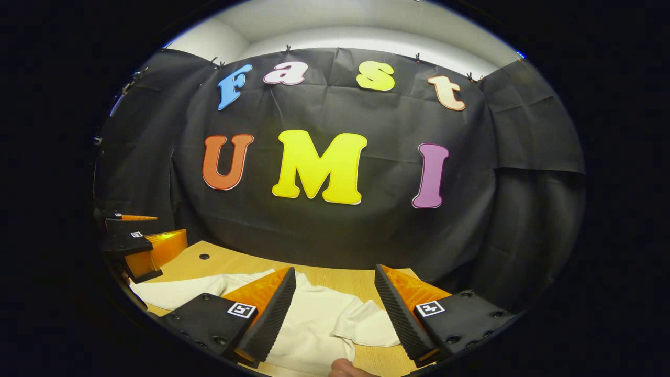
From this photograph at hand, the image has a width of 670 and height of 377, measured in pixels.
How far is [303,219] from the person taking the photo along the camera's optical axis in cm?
67.6

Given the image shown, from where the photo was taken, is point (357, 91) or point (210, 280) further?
point (357, 91)

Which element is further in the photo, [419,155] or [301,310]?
[419,155]

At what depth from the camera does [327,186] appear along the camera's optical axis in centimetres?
66.1

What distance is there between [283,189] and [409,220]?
1.800 feet

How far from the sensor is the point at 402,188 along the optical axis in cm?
64.7

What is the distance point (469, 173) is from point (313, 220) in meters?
0.779

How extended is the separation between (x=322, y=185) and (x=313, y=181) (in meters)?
0.039

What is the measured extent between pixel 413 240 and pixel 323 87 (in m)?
0.888

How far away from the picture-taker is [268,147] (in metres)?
0.655

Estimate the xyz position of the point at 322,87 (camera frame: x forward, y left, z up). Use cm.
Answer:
(63.1, 6.4, 54.8)

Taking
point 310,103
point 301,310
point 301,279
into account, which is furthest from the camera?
point 310,103

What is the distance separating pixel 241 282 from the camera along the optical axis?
44.4 cm

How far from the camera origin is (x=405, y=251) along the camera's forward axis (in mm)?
684

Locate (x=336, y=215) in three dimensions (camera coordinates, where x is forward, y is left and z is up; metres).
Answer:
(0.667, -0.003, -0.105)

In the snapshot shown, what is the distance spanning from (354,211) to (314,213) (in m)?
0.160

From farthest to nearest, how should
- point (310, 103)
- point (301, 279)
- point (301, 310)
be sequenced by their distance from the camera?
1. point (310, 103)
2. point (301, 279)
3. point (301, 310)

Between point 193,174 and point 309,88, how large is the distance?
787 mm

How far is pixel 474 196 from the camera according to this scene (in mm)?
626

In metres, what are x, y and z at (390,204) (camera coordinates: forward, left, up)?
(0.654, -0.221, -0.056)

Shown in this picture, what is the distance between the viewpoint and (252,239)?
2.291 feet

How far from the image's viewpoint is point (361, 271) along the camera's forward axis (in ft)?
2.231

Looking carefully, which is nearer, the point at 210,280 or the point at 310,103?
the point at 210,280
